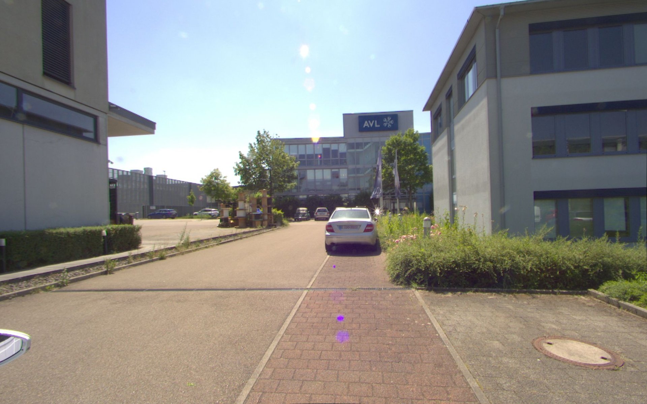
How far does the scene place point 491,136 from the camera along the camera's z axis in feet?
43.6

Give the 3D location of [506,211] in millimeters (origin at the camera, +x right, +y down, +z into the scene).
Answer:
(7293, 129, 13171)

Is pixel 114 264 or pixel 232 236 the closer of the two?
pixel 114 264

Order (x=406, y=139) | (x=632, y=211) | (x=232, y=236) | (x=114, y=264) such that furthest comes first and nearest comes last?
(x=406, y=139), (x=232, y=236), (x=632, y=211), (x=114, y=264)

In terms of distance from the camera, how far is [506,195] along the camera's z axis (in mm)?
13162

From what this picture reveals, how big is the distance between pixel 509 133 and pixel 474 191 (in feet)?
10.4

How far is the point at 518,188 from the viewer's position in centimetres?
1308

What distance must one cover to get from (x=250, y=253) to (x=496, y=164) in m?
10.1

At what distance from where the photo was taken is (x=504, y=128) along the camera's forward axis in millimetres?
13208

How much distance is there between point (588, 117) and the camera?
42.6ft

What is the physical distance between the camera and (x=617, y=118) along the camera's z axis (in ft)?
41.9

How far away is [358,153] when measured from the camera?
50.5 metres

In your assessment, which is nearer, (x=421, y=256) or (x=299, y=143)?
(x=421, y=256)

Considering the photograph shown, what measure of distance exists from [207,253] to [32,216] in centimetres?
486

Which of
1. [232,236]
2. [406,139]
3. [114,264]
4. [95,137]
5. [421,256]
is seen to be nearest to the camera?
[421,256]

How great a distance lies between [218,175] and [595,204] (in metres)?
43.3

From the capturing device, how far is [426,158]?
39487 mm

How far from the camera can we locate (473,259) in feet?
19.5

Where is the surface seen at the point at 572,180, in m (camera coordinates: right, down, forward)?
(9.60, -1.04, 12.79)

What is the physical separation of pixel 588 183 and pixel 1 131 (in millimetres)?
18936

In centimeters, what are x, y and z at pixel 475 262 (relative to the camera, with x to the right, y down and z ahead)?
(269, 92, 588)

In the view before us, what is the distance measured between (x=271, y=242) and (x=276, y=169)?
83.1 feet

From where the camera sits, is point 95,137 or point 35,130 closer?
point 35,130
